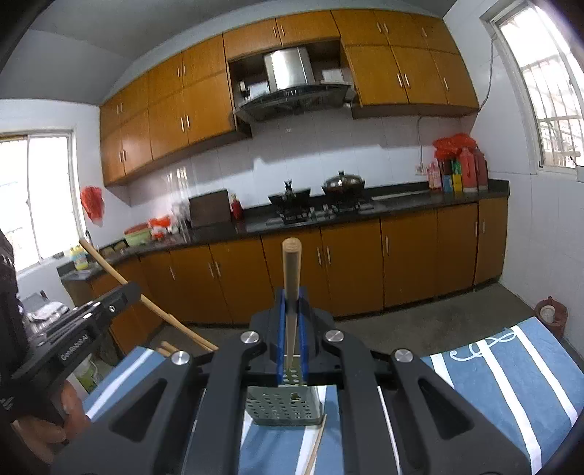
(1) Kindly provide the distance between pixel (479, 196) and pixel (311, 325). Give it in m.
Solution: About 1.804 m.
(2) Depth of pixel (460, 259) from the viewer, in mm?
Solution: Roughly 1305 mm.
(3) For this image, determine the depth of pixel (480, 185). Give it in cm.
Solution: Looks like 133.3 cm.
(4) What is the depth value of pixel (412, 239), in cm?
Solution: The camera is 132.5 cm from pixel (412, 239).
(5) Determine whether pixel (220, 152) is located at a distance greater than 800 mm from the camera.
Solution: Yep
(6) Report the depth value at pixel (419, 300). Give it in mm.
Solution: It's 1462 mm away.
